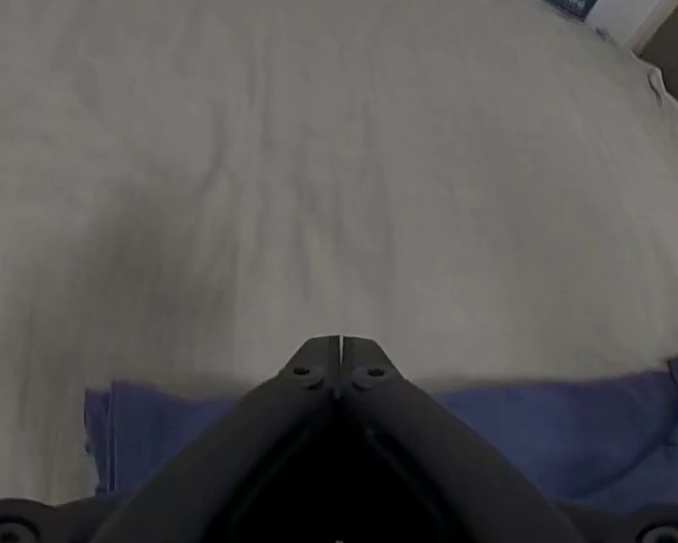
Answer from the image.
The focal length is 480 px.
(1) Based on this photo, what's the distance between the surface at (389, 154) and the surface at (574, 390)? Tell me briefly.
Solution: About 267 mm apart.
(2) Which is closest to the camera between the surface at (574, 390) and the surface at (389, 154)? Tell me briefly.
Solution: That would be the surface at (574, 390).
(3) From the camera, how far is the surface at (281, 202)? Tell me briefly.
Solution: 352 mm, roughly.
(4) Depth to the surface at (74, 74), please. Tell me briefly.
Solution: Approximately 317 mm.
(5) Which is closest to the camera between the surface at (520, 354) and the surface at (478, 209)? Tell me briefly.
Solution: The surface at (520, 354) is closest.
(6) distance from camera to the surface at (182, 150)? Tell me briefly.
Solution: I'd estimate 335 mm.
